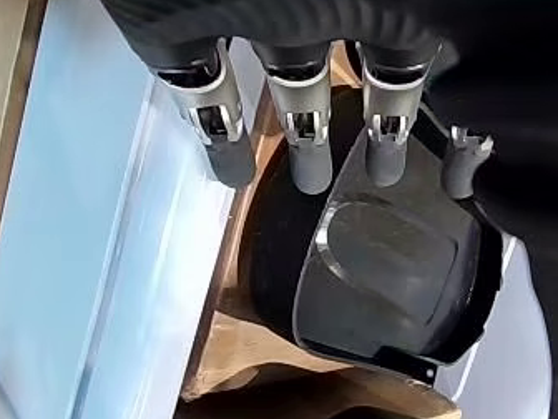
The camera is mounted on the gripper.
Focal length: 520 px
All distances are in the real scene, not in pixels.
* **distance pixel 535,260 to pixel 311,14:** 1.9 inches
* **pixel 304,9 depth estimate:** 3.2 inches
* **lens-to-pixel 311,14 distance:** 3.3 inches
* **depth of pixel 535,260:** 2.6 inches
